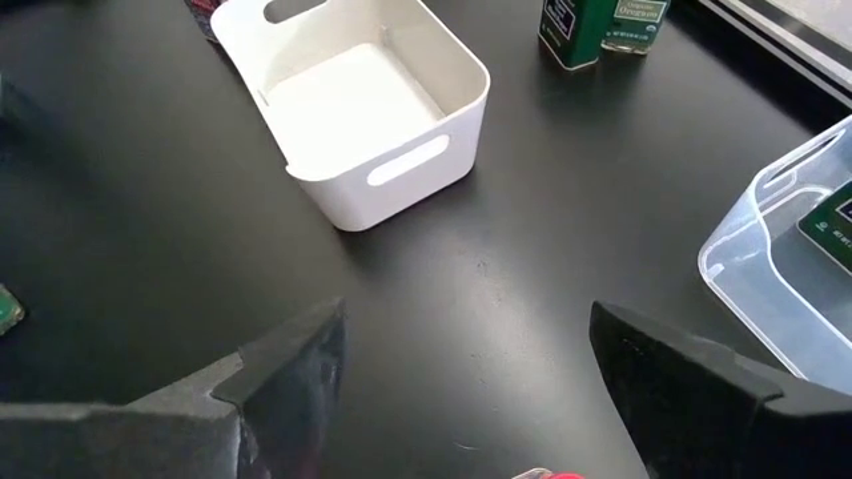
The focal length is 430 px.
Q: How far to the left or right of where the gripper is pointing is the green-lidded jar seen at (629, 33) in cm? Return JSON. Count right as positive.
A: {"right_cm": 15.6}
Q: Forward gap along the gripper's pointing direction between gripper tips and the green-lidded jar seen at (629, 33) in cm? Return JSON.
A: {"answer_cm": 30.3}
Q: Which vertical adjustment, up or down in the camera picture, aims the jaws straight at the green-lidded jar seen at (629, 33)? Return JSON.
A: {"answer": "up"}
